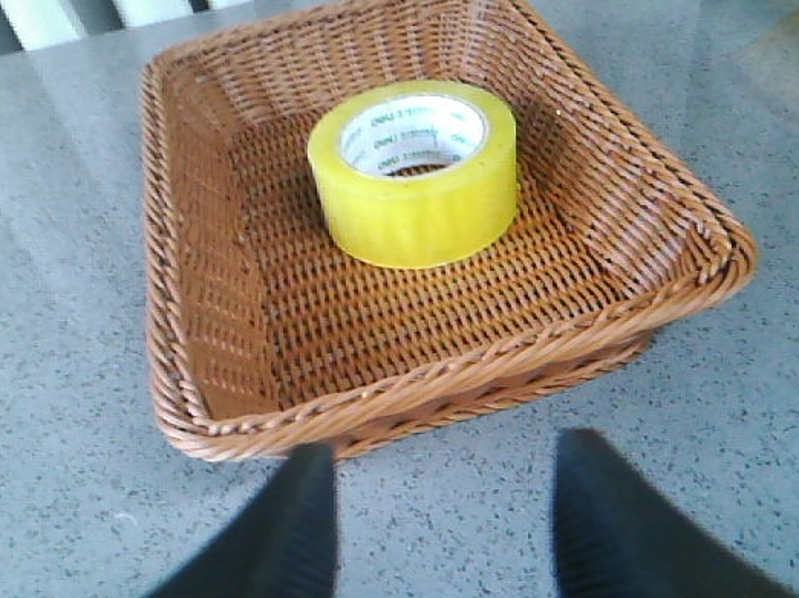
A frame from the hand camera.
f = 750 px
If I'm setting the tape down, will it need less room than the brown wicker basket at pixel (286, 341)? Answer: Yes
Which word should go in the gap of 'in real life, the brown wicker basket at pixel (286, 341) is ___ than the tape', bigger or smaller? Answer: Bigger
